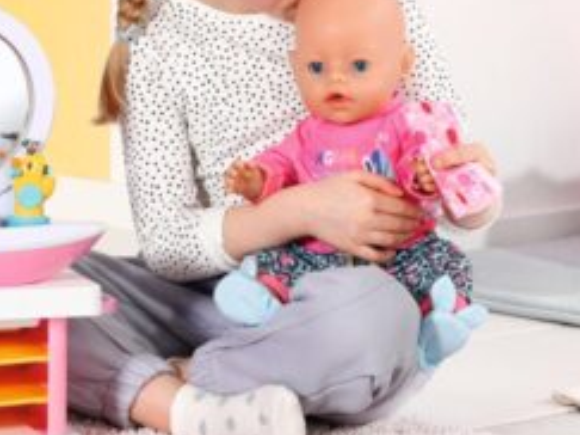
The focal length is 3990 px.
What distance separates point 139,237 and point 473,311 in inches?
15.8

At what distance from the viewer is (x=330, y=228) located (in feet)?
11.8

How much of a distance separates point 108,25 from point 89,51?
59 mm

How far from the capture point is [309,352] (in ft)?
11.7

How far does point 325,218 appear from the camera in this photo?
142 inches

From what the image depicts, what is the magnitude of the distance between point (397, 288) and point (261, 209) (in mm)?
159

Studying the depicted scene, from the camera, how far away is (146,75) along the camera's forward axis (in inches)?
151

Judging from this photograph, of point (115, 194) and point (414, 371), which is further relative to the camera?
point (115, 194)

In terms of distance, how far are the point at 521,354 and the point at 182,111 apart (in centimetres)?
78

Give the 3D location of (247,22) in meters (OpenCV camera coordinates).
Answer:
(-0.04, -0.19, 3.85)

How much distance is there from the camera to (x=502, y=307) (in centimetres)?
491

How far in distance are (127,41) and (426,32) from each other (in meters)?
0.29

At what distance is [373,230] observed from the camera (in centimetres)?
359

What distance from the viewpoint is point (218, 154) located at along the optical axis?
3.83 m

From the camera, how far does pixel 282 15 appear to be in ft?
12.5

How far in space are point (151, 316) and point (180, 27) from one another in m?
0.29

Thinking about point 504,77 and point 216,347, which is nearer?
point 216,347

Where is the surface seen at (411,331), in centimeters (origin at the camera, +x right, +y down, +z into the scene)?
(11, 10, 360)

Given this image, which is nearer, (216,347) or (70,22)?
(216,347)

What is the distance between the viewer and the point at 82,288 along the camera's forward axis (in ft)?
11.6

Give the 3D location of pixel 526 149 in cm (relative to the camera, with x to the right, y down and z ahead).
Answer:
(33, -10, 563)
